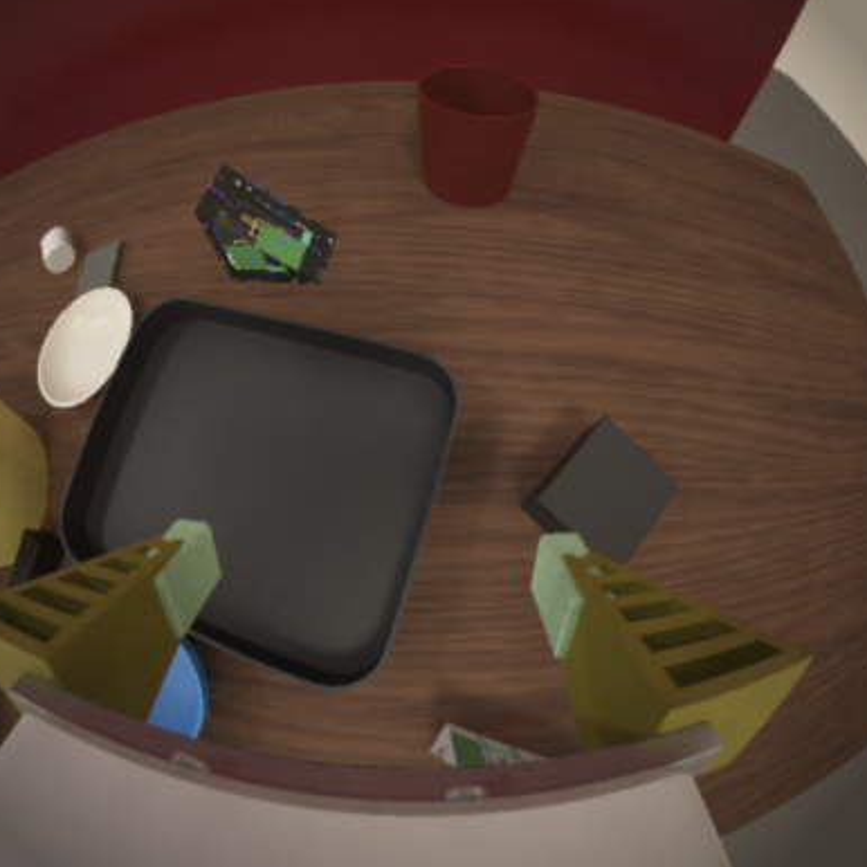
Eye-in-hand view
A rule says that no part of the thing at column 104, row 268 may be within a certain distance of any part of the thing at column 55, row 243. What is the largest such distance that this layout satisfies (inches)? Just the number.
0.7
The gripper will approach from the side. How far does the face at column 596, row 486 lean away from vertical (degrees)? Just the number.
90
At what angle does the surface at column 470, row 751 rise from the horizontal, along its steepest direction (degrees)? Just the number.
90
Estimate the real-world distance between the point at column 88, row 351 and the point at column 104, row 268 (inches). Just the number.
2.8
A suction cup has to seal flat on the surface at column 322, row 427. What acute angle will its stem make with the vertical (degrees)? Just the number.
0
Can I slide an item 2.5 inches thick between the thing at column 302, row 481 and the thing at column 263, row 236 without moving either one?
No
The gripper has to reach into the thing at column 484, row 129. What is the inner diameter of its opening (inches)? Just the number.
3.0
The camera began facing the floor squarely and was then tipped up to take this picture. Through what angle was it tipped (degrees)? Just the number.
17
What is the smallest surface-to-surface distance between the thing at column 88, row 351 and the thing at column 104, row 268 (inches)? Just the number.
0.5
